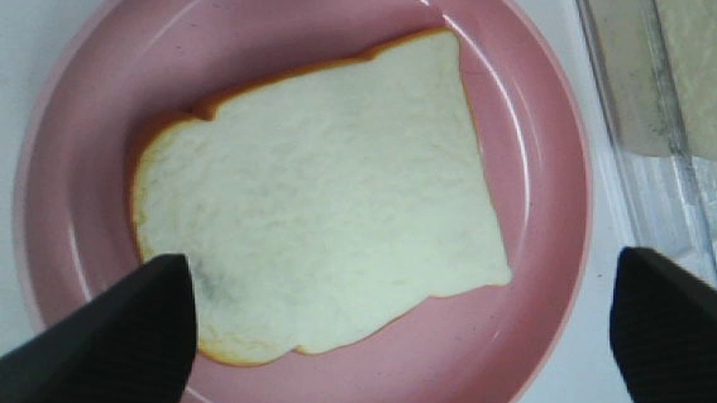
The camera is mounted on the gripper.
[request] In gripper-forward terms, how far away is the bread near (324,204) from the tips?
[reply] The bread near (324,204): 9.4 centimeters.
[request] How far is the bread near (324,204) laterally from where the fingertips are?
[reply] Should be 2.6 centimeters to the left.
